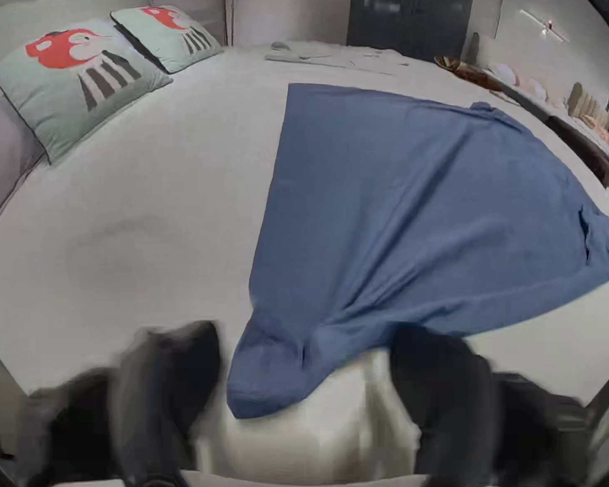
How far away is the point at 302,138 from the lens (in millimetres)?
271

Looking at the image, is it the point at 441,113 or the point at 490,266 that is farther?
the point at 441,113

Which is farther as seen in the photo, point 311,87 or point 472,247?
point 311,87

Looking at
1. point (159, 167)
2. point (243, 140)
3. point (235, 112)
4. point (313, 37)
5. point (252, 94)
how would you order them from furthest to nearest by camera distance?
1. point (313, 37)
2. point (252, 94)
3. point (235, 112)
4. point (243, 140)
5. point (159, 167)

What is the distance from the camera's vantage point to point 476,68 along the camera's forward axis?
68.0 centimetres

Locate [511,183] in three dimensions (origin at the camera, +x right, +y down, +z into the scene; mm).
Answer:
(291, -76, 239)

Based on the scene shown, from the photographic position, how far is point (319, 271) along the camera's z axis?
0.167 meters

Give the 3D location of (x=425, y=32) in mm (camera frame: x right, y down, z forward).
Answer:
(1405, -2378, 1696)

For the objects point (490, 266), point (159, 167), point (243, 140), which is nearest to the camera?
point (490, 266)

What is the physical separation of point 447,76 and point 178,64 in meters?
1.049

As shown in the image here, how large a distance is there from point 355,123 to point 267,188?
18.0cm

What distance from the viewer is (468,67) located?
692 mm

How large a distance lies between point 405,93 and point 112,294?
1.977ft

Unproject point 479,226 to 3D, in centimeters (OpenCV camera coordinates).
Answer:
(17.0, -1.3, 18.8)

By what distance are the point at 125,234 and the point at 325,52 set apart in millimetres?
905

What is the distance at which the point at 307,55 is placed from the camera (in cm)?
64.1

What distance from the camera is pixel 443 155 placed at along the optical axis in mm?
254

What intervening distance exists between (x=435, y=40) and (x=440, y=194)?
3089 millimetres

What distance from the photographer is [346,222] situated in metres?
0.195

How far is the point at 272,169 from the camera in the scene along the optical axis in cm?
23.4

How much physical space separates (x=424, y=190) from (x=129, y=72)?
0.644m

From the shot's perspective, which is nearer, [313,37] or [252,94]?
[252,94]

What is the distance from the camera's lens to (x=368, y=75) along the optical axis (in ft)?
1.629
